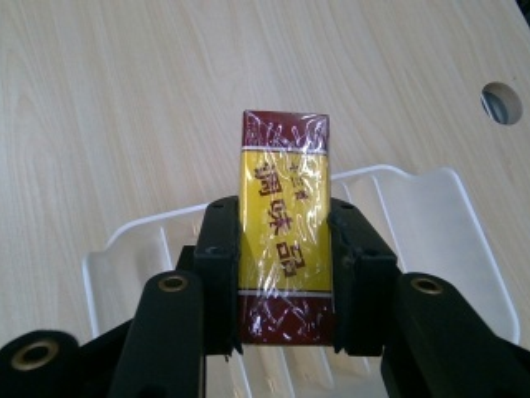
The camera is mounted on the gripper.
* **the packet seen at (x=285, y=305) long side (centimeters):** 6.5
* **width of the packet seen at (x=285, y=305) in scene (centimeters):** 2.2
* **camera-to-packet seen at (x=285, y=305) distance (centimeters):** 8.8
